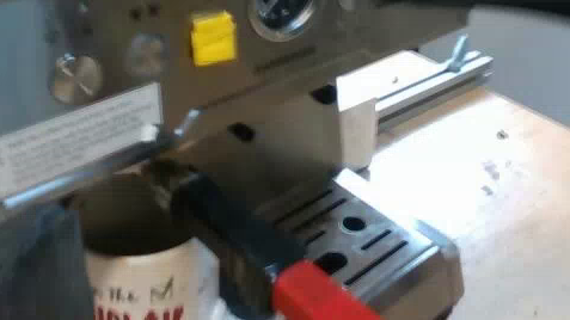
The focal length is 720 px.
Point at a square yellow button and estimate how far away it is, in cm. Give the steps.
Location: (213, 37)
Opposite edges: (211, 12), (214, 64)
Apparent span = sqrt((214 - 211)**2 + (64 - 12)**2) = 52 px
Physical span ~ 2.2 cm
Depth = focal length * physical span / apparent span = 720 * 2.2 / 52 = 30.5 cm
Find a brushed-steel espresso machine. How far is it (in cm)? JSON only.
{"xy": [120, 7], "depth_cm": 26.9}
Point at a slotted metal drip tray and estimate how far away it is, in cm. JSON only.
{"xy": [371, 240], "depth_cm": 52.0}
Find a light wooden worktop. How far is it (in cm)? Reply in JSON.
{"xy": [538, 186], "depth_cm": 69.1}
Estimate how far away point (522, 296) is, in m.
0.56
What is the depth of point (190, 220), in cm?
32.9
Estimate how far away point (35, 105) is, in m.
0.26
